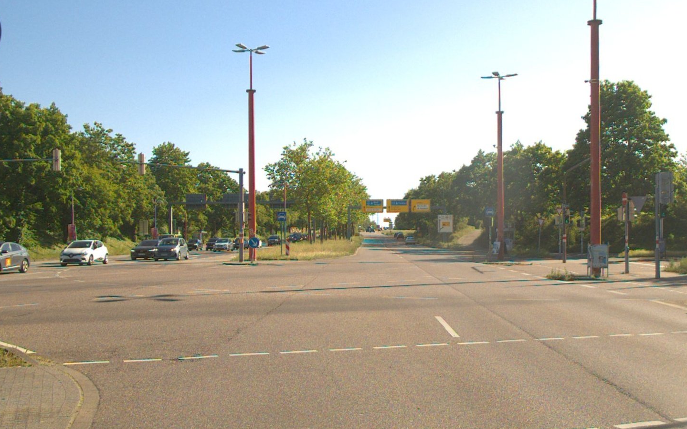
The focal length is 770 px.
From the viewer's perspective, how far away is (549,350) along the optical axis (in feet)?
35.7

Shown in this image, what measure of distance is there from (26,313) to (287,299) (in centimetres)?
595

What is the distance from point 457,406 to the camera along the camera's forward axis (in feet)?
23.4

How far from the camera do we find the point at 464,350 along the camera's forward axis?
1088 centimetres

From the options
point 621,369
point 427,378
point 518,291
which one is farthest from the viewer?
point 518,291

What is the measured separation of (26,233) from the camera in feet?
229

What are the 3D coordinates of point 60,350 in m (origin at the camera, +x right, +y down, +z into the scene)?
(-3.98, 1.82, 10.93)

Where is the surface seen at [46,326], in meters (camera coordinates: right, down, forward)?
(-5.13, 1.84, 13.46)

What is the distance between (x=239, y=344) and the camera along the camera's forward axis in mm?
11271

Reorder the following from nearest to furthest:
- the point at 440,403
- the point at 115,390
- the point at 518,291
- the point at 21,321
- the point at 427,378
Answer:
the point at 440,403
the point at 115,390
the point at 427,378
the point at 21,321
the point at 518,291

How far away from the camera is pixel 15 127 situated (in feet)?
213

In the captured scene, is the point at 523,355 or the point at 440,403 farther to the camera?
the point at 523,355

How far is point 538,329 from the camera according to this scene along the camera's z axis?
13328 mm

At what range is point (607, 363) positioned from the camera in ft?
31.8

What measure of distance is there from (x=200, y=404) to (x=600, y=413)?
373 centimetres

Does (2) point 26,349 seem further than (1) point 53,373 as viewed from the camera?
Yes

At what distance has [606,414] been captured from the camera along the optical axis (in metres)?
6.87

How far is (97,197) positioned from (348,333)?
223ft

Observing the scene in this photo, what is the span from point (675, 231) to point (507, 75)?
2359cm

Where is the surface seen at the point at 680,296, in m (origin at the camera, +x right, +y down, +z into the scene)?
(8.94, 2.08, 20.16)

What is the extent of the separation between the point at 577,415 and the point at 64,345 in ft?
25.3

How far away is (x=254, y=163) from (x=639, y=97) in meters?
34.6

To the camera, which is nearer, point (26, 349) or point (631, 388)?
point (631, 388)
